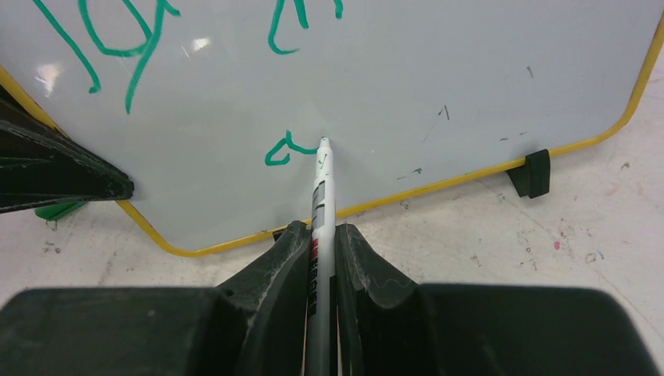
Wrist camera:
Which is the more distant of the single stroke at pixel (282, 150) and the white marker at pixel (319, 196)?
Looks like the single stroke.
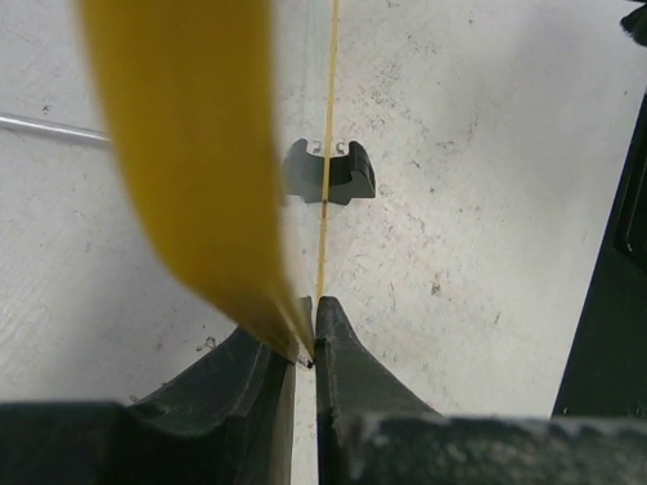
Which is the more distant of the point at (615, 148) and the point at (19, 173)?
Looks like the point at (615, 148).
